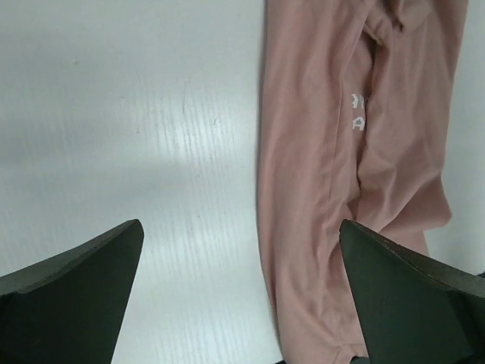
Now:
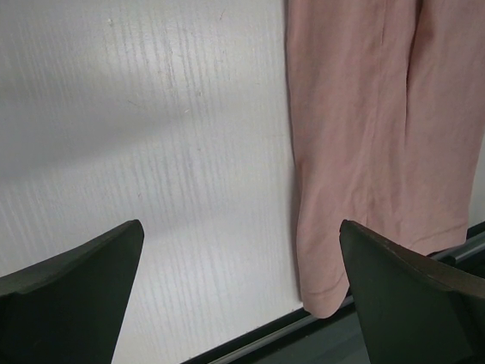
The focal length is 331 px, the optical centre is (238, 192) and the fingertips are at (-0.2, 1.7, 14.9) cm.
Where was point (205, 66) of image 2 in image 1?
[203, 156]
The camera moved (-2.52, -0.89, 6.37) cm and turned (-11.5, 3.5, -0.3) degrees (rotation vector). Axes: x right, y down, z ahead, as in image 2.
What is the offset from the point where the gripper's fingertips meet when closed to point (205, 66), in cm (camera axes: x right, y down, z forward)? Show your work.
Same point in image 1: (203, 156)
Lens distortion: small
With the camera's turn undone = (203, 156) rotated by (11.5, -3.5, 0.3) degrees = (181, 85)
Parallax in x = 181 - 205 = -24 px
Pixels from centre = 181 - 238 = -57 px
Depth = (focal length × move right - pixels from centre × move ahead) / parallax = (331 × (-2.52) - (-57) × 6.37) / (-24) = (-834.12 - (-363.09)) / (-24) = -471.03 / (-24) = 19.6 cm
Right of the camera = (x - centre x) × depth / focal length = (205 - 238) × 19.6 / 331 = -2.0 cm
Down from the camera = (y - centre y) × depth / focal length = (66 - 192) × 19.6 / 331 = -7.5 cm
From the fingertips = (right, down, depth) - fingertips = (-2.0, -7.5, 19.6) - (-0.2, 1.7, 14.9) = (-1.8, -9.2, 4.7) cm
Is that point where the fingertips would close? no
